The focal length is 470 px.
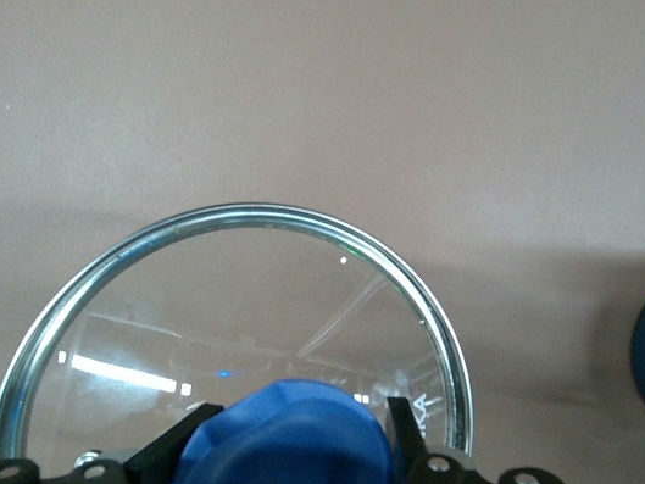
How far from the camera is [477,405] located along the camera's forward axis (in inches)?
15.89

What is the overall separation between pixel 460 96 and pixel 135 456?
1.190 feet

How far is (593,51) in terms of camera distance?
397mm

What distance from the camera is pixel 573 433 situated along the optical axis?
41.1 cm

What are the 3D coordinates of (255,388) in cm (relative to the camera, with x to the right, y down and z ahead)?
(-5.5, 12.1, 38.8)

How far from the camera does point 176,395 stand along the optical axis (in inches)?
14.83

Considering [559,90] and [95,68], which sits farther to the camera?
[559,90]

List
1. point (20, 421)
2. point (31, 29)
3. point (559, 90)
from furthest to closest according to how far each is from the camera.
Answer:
point (559, 90)
point (31, 29)
point (20, 421)

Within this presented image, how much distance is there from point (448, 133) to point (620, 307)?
0.219 m

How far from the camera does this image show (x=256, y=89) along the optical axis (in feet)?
1.244

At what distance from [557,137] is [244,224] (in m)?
0.320

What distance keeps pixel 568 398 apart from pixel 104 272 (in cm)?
39.9

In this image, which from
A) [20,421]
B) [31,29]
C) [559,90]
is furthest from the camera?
[559,90]

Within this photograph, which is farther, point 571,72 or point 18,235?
point 571,72

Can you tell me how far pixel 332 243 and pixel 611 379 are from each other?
35.7cm

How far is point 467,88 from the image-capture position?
1.282 feet

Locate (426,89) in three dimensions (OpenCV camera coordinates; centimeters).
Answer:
(8.5, -12.5, 38.8)

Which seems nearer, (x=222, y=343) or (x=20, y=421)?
(x=20, y=421)

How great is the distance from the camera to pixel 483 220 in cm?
39.7

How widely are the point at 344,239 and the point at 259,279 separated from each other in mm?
199

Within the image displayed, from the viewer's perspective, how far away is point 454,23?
0.387m

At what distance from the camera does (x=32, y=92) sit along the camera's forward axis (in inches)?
14.47

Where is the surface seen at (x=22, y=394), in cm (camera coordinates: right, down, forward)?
(-10.3, 5.2, 16.1)
